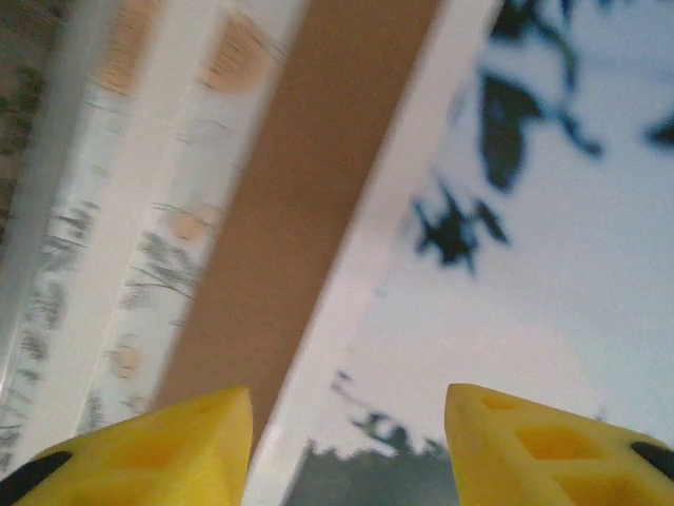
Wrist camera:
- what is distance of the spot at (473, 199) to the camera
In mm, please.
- 142 millimetres.
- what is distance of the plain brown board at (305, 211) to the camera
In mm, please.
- 153 millimetres.
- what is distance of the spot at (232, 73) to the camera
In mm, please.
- 155 millimetres.
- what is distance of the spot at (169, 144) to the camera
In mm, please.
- 161 millimetres.
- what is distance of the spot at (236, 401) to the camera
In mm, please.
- 83 millimetres.
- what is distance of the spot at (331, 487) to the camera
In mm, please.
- 154 millimetres.
